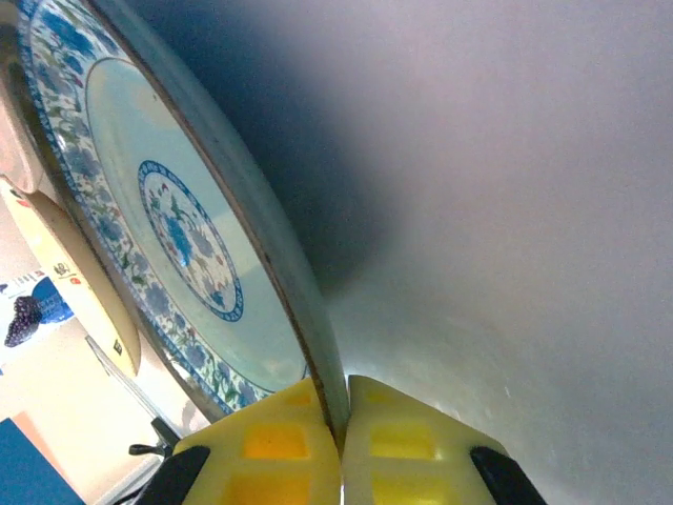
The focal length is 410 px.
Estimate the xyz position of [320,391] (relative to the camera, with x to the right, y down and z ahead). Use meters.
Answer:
(-0.002, 0.024, 0.070)

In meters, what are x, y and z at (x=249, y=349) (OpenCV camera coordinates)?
(-0.029, 0.034, 0.144)

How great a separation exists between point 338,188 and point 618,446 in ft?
0.20

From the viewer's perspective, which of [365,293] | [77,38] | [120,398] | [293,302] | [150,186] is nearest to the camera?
[293,302]

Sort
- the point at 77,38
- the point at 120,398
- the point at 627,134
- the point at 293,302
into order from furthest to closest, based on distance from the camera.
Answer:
the point at 120,398
the point at 77,38
the point at 293,302
the point at 627,134

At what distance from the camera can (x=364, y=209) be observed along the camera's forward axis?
0.07 m

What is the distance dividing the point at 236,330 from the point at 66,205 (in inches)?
4.05

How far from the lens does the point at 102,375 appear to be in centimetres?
63.8

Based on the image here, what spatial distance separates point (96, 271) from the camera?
0.707ft

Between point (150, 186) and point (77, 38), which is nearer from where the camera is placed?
point (77, 38)

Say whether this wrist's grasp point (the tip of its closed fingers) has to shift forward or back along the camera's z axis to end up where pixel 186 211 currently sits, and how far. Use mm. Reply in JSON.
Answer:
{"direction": "forward", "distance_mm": 34}

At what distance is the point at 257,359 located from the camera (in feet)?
0.47

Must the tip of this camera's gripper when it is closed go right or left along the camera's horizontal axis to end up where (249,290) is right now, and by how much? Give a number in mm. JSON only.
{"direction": "left", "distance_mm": 27}

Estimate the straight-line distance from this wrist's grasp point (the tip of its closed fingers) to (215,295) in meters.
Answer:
0.07

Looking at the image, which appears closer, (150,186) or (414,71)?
(414,71)

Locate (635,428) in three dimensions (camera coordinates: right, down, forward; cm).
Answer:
(4.2, 2.5, 5.8)

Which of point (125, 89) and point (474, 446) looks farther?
point (125, 89)

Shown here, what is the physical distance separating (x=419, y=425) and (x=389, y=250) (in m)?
0.03

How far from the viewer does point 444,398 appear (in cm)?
8.4

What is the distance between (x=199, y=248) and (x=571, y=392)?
0.11 meters

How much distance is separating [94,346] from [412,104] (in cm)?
67.1

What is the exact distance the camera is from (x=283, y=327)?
0.389 ft

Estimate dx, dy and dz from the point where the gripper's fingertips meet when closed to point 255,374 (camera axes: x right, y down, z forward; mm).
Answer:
(-30, 10, 53)

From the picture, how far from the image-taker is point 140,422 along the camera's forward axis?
0.71 meters

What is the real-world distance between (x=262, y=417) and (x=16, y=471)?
720 mm

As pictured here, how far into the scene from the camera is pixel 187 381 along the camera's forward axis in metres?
0.18

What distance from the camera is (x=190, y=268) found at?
148 mm
